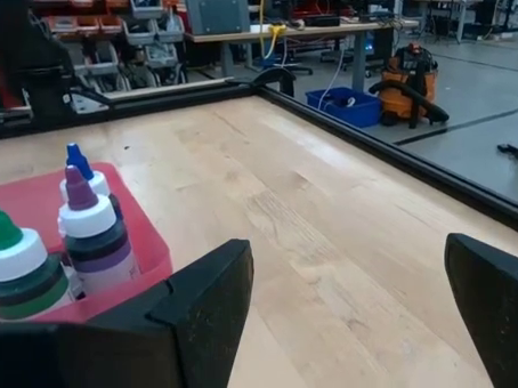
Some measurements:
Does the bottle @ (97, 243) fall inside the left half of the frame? Yes.
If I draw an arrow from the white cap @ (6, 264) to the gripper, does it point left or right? Right.
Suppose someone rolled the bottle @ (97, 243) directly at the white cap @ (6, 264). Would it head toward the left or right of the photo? Left.
